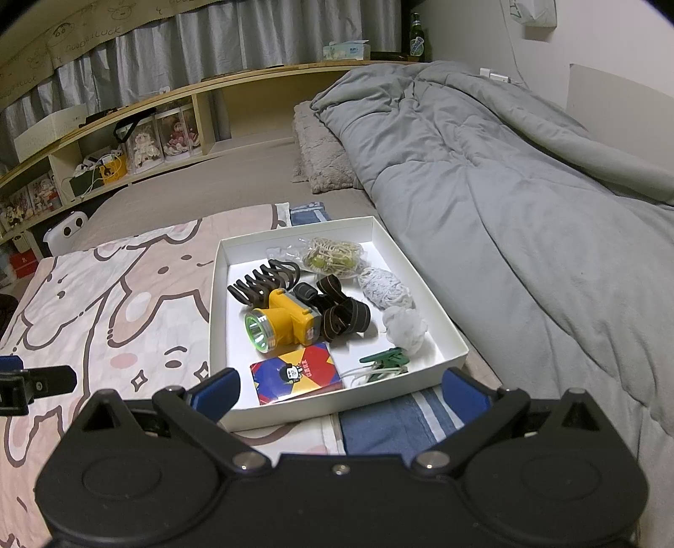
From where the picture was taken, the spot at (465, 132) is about 55.5 cm away.
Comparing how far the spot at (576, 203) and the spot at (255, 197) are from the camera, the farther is the spot at (255, 197).
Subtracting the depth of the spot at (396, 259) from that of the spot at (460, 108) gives 14.3 cm.
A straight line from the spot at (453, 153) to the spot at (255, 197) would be 49.9 cm long.
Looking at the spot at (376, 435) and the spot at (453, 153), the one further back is the spot at (453, 153).
